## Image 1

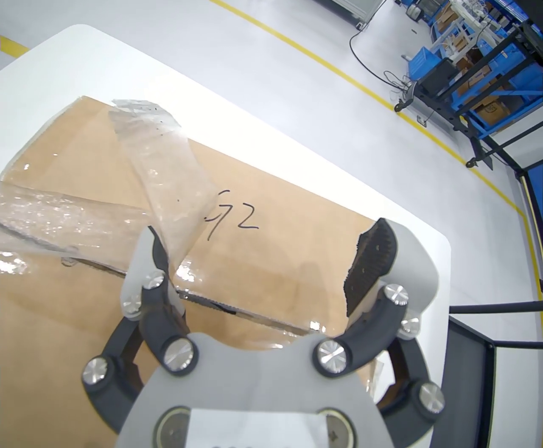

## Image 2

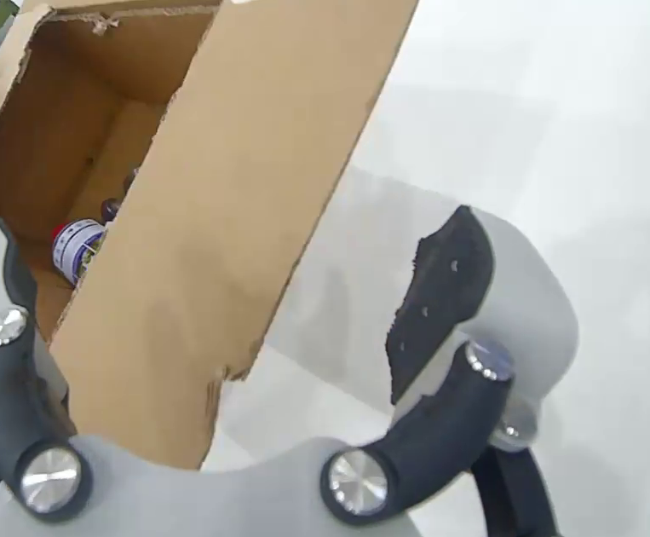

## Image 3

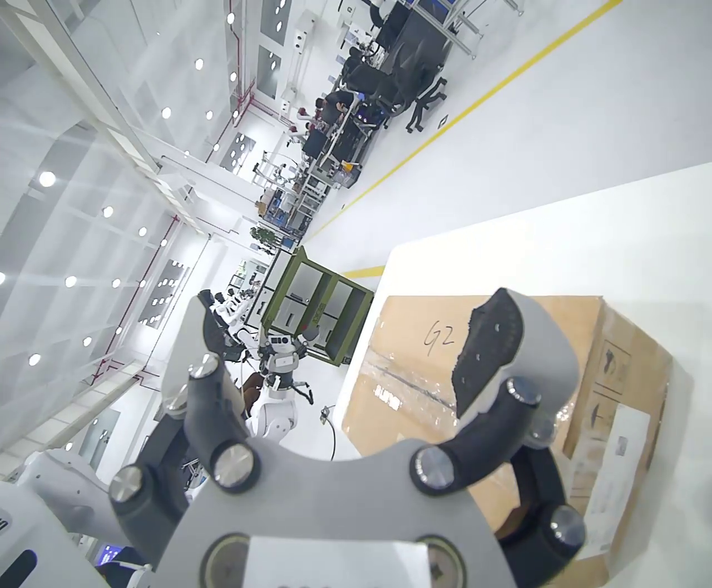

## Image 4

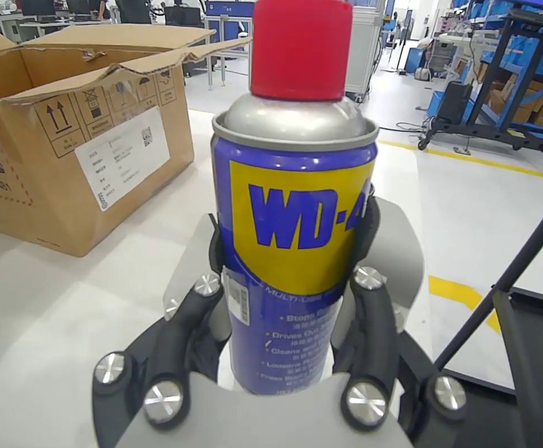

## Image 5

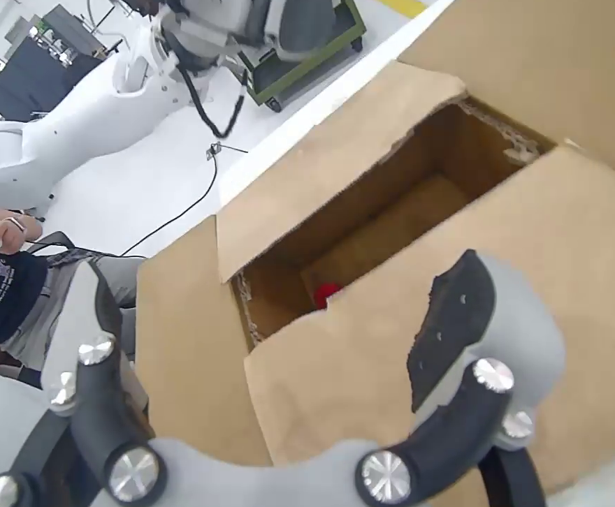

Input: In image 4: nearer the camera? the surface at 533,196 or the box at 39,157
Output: The box at 39,157
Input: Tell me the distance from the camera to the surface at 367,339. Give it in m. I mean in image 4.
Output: 0.070 m
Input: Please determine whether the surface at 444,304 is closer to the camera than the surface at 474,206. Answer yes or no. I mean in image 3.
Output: Yes
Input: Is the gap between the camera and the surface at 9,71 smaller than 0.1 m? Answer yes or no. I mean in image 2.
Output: No
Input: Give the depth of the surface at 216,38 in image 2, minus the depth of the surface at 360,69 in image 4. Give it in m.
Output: -2.798 m
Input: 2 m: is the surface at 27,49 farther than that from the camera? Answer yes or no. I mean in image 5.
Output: Yes
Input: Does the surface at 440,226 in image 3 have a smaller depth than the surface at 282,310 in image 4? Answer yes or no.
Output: No
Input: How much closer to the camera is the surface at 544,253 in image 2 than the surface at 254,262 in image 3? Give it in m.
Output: 5.913 m
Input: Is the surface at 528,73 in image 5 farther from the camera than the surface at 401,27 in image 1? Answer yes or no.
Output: No
